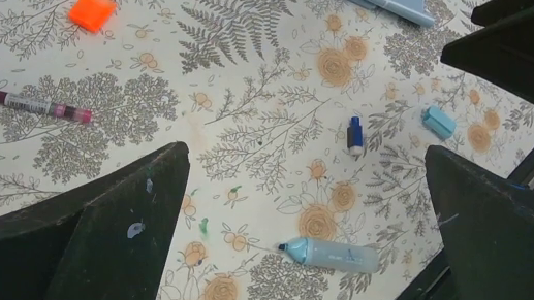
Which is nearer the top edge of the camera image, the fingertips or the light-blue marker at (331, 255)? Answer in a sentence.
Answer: The fingertips are nearer the top of the camera image than the light-blue marker at (331, 255).
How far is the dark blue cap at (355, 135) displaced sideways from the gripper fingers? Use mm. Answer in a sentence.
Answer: The left/right displacement of the dark blue cap at (355, 135) relative to the tool tip is 48 millimetres to the right.
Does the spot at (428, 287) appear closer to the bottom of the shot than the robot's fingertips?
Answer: Yes.
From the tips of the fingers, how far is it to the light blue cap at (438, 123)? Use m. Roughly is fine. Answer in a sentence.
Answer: From the end effector fingertips to the light blue cap at (438, 123) it is 0.36 metres.
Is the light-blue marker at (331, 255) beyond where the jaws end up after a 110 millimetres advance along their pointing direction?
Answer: no
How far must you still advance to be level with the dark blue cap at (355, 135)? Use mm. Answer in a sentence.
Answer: The gripper's remaining advance to be level with the dark blue cap at (355, 135) is 165 millimetres.
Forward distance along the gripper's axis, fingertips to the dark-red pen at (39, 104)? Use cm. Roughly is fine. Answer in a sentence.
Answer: Along the gripper's pointing direction, the dark-red pen at (39, 104) lies ahead of the fingertips by 11 centimetres.
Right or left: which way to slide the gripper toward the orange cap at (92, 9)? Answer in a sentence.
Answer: Relative to the end effector, the orange cap at (92, 9) falls on the left.
